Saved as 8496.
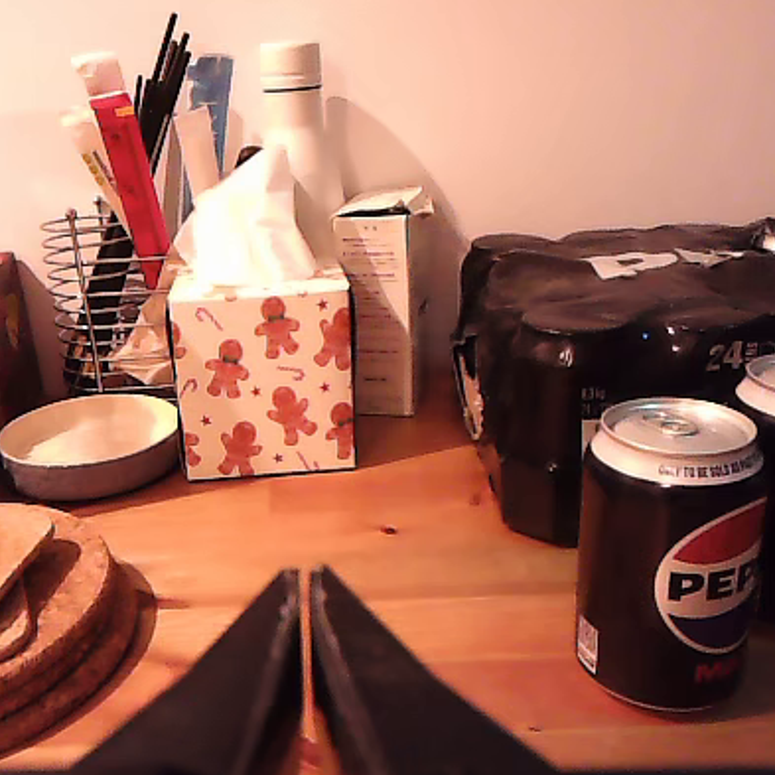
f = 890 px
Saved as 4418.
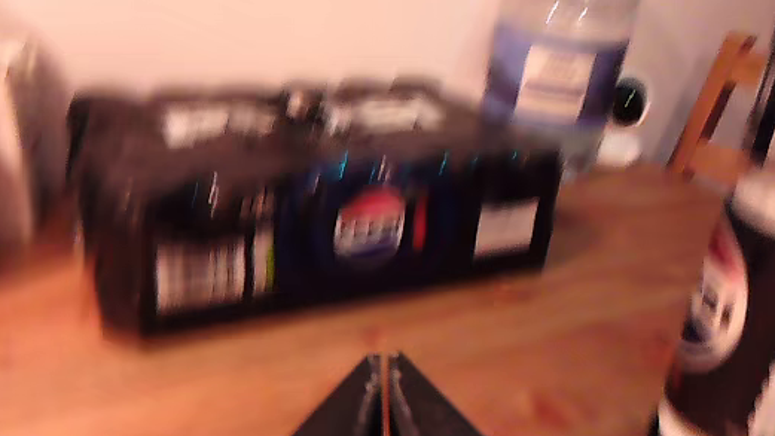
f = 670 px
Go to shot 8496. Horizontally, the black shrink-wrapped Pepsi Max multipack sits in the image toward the right.
